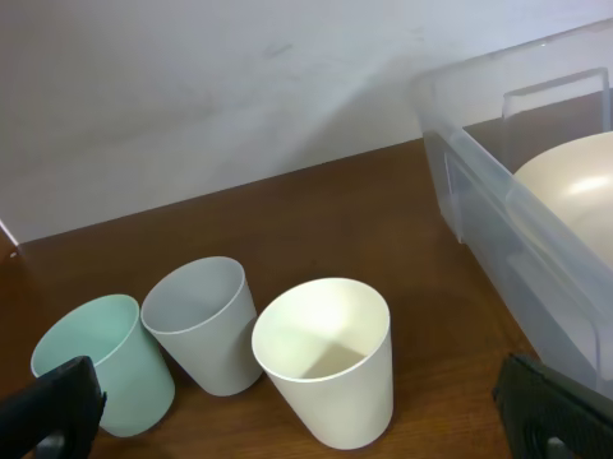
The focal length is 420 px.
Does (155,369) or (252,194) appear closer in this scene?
(155,369)

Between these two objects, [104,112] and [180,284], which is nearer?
[180,284]

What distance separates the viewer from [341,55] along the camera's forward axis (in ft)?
1.81

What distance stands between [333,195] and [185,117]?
0.25m

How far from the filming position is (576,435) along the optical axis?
0.07 m

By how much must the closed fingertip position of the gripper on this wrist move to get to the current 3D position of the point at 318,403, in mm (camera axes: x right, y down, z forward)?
(8, 56, 119)

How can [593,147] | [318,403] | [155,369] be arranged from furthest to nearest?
[593,147], [155,369], [318,403]

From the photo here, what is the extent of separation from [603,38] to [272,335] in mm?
387

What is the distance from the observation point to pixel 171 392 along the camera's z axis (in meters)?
0.32

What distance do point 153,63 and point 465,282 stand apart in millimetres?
480

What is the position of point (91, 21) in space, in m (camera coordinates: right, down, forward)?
(-0.278, -0.270, 0.530)

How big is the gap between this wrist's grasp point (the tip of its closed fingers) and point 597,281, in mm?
110

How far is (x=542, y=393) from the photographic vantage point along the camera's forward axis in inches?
3.08

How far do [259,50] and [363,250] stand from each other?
0.31 metres

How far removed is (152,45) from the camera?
1.786 ft

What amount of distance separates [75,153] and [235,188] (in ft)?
0.80

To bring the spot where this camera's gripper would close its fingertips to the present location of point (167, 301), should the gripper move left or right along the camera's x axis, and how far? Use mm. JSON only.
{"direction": "left", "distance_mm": 101}

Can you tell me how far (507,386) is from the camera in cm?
9.1

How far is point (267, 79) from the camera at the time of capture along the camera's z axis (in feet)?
1.86

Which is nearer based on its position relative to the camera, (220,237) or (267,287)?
(267,287)

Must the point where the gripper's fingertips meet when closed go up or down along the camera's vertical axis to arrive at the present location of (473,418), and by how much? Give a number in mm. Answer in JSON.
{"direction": "down", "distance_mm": 80}

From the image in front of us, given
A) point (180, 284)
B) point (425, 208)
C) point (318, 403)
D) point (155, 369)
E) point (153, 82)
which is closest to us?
point (318, 403)

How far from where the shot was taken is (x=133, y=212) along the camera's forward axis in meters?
0.67

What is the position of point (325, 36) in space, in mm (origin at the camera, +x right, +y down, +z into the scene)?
(24, -253, 541)

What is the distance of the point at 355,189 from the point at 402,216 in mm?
97

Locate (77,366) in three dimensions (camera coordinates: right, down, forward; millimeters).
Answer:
(-48, 29, 86)

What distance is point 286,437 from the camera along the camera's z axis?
0.887 feet
